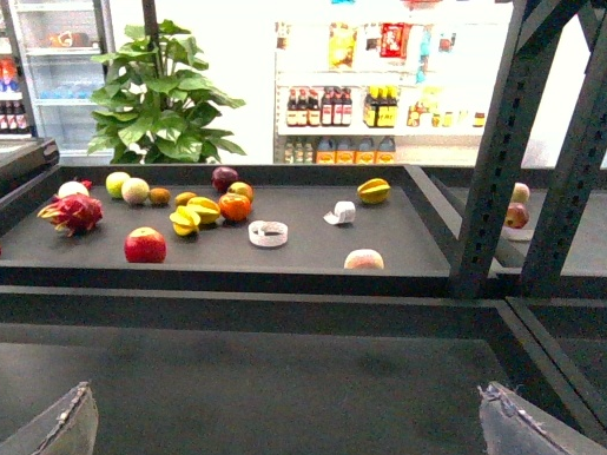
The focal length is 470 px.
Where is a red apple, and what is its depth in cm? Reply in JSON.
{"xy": [146, 242], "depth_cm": 105.0}
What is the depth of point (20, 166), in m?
1.499
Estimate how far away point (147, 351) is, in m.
0.804
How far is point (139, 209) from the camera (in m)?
1.392
